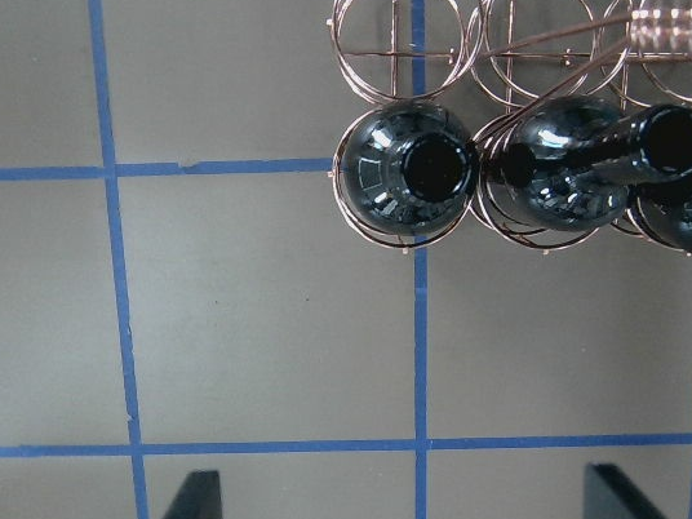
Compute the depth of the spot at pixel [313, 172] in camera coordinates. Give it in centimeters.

approx. 46.8 centimetres

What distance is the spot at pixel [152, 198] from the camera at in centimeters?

approx. 47.7 centimetres

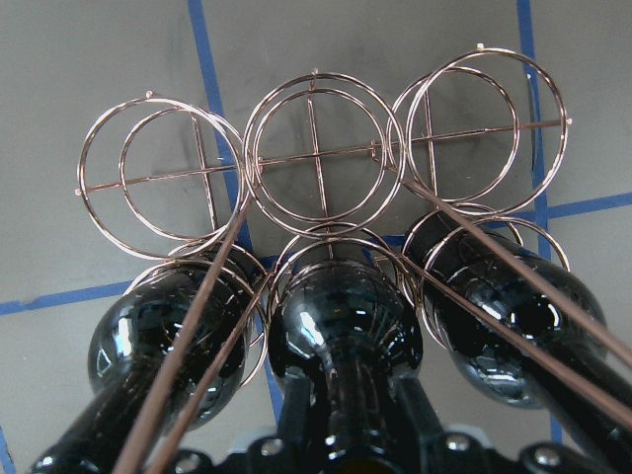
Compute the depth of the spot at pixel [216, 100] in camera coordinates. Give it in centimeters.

approx. 34.2 centimetres

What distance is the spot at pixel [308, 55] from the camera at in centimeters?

approx. 33.8 centimetres

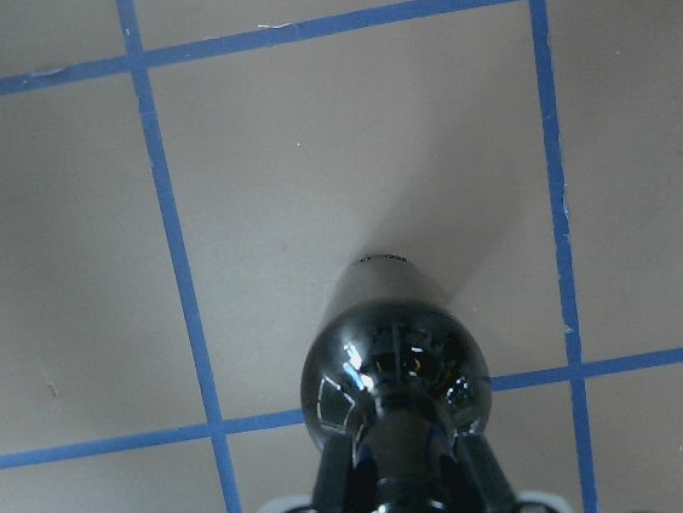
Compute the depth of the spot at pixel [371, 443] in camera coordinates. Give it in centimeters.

approx. 15.4 centimetres

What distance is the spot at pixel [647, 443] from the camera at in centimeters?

approx. 36.5 centimetres

